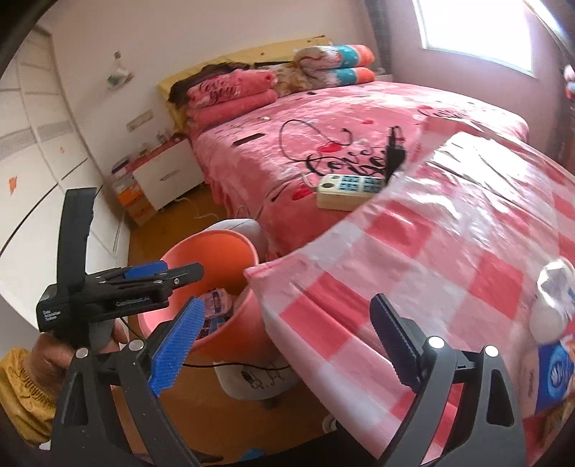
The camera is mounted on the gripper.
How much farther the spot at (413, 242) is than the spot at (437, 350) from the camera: 12.1 centimeters.
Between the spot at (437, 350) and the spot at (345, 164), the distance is 50.4 centimeters.
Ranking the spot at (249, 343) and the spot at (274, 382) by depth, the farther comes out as the spot at (274, 382).
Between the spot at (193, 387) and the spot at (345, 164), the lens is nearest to the spot at (345, 164).
